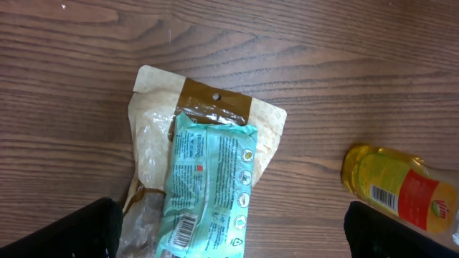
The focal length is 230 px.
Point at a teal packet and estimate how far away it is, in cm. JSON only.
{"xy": [212, 154], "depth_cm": 20.0}
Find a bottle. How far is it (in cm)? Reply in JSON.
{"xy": [405, 188], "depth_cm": 20.8}
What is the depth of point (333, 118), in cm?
26.2
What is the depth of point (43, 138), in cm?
21.4
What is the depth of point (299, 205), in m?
0.270
